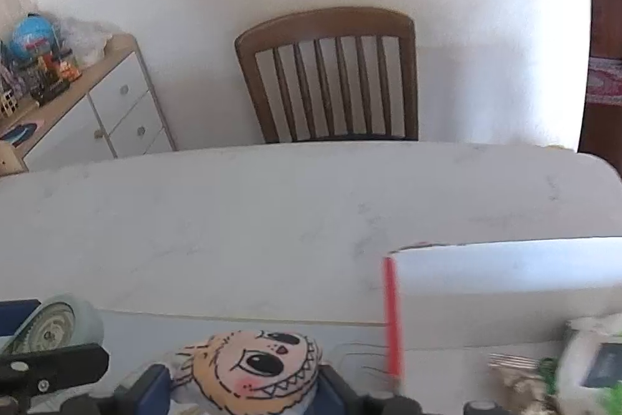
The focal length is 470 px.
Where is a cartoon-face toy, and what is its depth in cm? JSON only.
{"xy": [255, 380], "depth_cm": 12.6}
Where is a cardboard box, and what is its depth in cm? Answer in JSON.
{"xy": [466, 304], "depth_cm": 30.8}
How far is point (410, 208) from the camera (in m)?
0.481
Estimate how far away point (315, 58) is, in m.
1.112
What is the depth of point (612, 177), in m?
0.426
